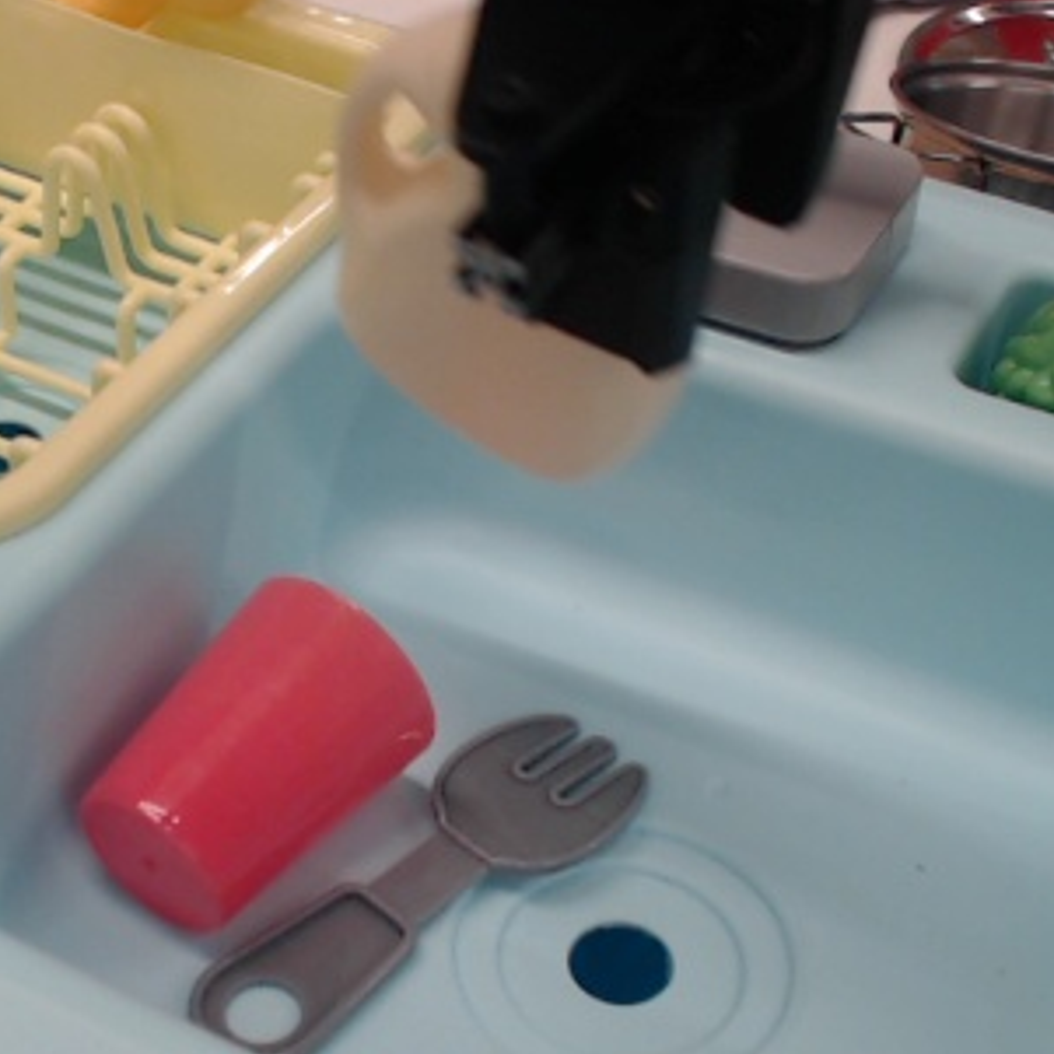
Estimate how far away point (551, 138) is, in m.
0.240
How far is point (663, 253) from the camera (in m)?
0.270
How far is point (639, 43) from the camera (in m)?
0.246
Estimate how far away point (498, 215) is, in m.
0.252
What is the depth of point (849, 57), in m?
0.296
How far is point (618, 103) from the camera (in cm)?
25.6
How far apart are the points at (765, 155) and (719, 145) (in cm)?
5.0
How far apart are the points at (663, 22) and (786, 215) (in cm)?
7.6
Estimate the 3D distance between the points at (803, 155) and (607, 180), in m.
0.056
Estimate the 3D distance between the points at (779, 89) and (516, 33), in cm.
6.7
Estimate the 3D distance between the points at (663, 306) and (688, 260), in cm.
0.8
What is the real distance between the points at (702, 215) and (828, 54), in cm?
3.9
